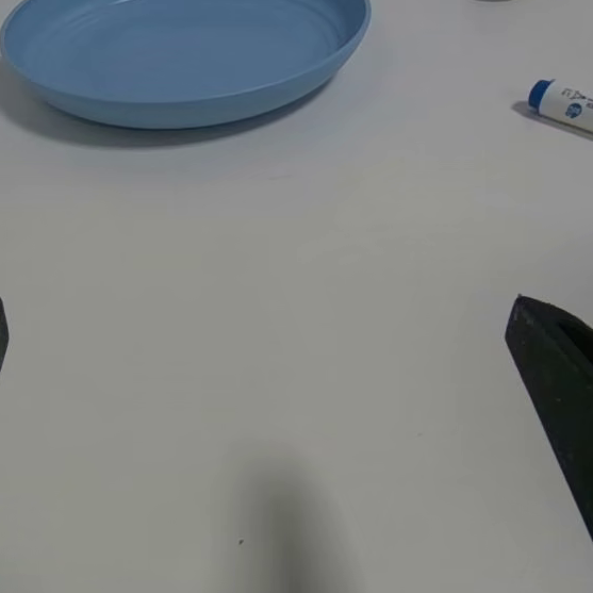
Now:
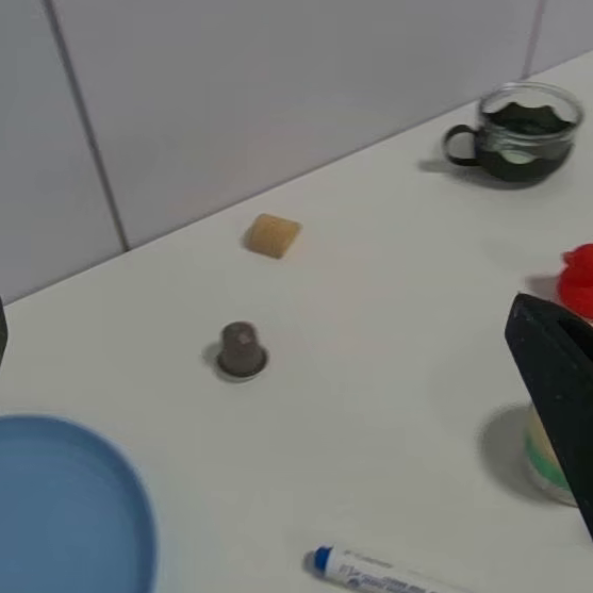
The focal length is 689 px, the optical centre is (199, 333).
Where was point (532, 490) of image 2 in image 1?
out of view
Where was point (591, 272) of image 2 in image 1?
out of view
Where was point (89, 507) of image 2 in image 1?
[296, 29]
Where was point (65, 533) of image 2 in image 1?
[263, 40]
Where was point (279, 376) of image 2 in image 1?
[533, 4]
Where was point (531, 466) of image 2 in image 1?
out of view
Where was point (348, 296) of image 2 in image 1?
out of view
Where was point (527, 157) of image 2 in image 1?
out of view
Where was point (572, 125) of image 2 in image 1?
out of view
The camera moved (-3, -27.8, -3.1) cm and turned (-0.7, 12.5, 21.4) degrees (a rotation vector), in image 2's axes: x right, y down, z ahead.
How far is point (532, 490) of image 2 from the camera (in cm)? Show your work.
Match in image 1: out of view, so can't triangulate
Depth by eye: about 38.7 cm
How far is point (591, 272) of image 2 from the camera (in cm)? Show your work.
Match in image 1: out of view, so can't triangulate
Depth by eye: about 43.9 cm
